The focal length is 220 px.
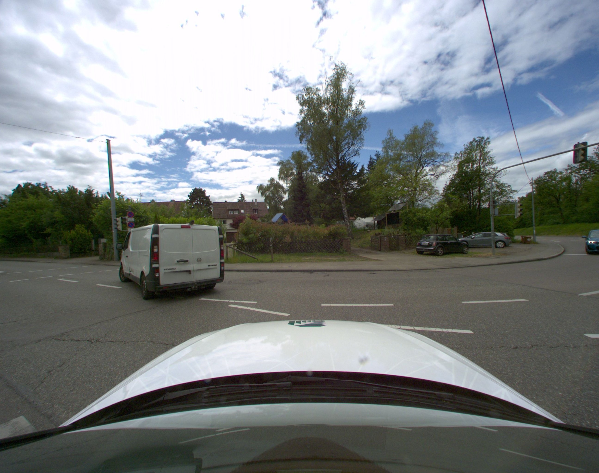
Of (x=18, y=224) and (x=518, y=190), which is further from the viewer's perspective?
(x=518, y=190)

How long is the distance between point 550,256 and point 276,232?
663 inches

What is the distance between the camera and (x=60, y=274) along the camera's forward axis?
11.3m

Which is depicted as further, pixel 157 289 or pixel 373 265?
pixel 373 265

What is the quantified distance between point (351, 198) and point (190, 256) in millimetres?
22381

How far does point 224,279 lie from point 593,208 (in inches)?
3039

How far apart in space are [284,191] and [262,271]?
32567 millimetres

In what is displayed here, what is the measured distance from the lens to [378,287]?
6578 millimetres

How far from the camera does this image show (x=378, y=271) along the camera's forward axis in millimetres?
9744

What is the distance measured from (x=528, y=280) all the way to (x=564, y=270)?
3521mm

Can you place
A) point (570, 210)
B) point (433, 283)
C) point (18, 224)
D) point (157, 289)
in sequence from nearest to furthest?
point (157, 289), point (433, 283), point (18, 224), point (570, 210)

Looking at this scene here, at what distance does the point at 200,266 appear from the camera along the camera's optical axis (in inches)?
225

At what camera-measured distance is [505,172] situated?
2856 cm

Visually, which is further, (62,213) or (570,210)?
(570,210)

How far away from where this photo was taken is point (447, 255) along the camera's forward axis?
47.1 feet

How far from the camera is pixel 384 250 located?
672 inches

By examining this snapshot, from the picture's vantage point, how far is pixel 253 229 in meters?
14.4

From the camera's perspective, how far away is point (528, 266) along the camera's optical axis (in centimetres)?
1002

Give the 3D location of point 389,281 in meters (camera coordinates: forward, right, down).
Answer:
(7.40, 2.83, 1.52)

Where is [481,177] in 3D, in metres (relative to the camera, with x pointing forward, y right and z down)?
(29.44, 23.42, -7.53)

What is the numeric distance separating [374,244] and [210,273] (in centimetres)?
1630

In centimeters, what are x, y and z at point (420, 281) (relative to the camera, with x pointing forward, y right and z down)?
(741, 387, 150)

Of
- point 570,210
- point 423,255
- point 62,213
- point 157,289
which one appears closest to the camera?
point 157,289
